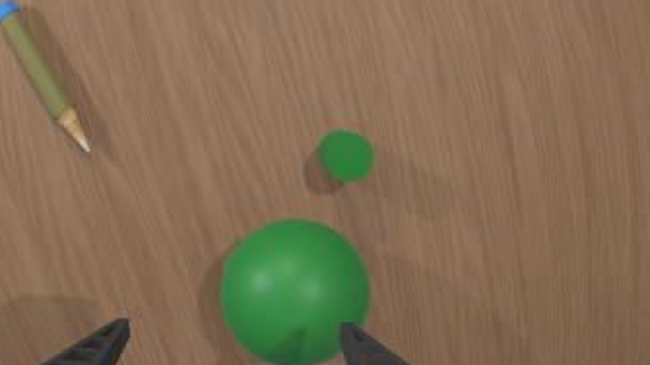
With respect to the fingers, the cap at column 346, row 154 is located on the right.
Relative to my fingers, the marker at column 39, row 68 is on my left.
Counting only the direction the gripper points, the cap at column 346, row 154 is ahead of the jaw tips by 2.9 inches.
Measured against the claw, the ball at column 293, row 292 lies right.
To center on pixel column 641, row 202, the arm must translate right.
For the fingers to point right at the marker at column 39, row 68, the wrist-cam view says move up.
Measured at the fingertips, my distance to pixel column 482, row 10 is 7.9 inches.
